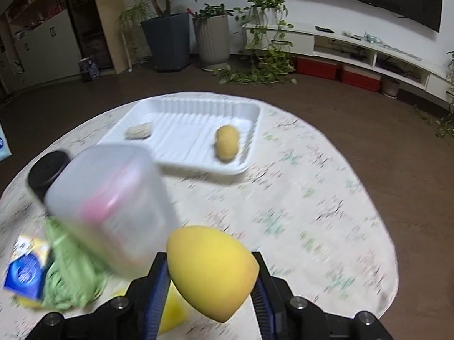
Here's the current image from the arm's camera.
### If a divider were set up midway between the black-lidded jar and the yellow peanut-shaped sponge at (227, 143), which compartment would the yellow peanut-shaped sponge at (227, 143) end up in, from the camera's view: right or left?
right

### Splitting the image down the middle, would the right piece hold less or more of the black-lidded jar than the left piece?
less

### A shout from the camera bounces off each object. Which of the yellow egg-shaped sponge at (211, 272) or the black-lidded jar sends its echo back quicker?
the yellow egg-shaped sponge

### Using only one horizontal arrow key, which one, right or left, walks a crosshair from the blue-and-yellow packet at (26, 271) onto the yellow egg-shaped sponge at (211, 272)?
right

